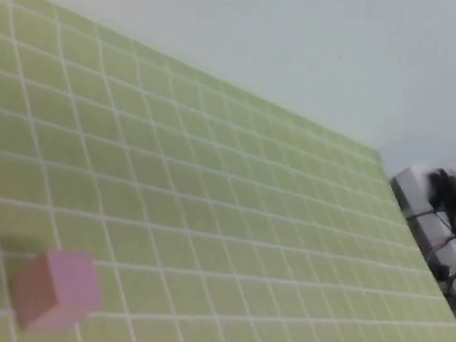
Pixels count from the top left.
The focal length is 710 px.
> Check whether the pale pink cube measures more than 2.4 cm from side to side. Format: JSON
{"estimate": true}
